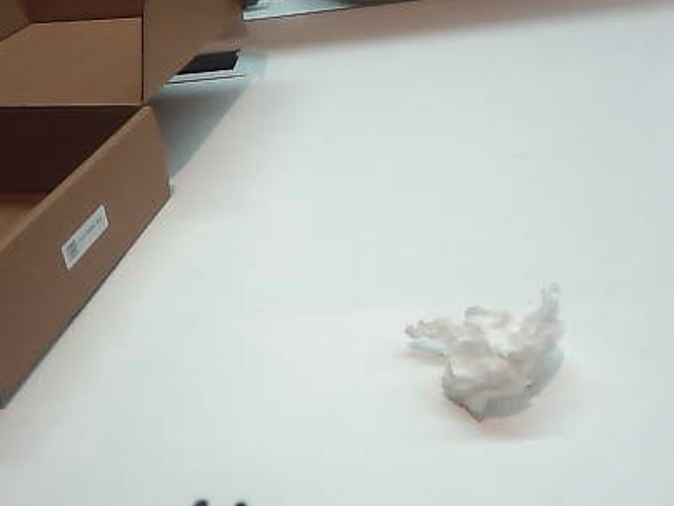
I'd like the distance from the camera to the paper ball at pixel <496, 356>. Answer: 0.305 metres
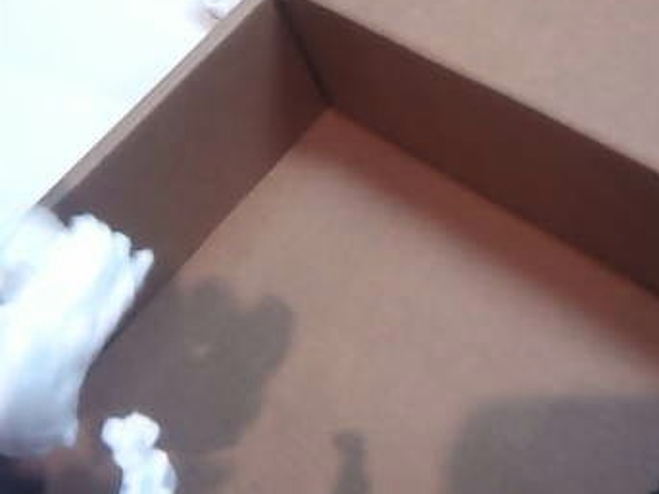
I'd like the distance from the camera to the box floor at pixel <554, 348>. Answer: 0.246 metres
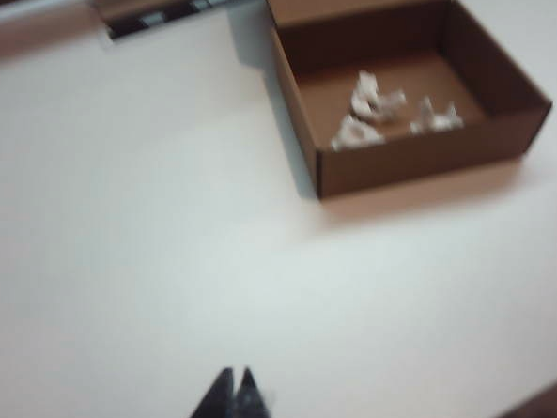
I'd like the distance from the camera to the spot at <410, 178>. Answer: 0.399 metres
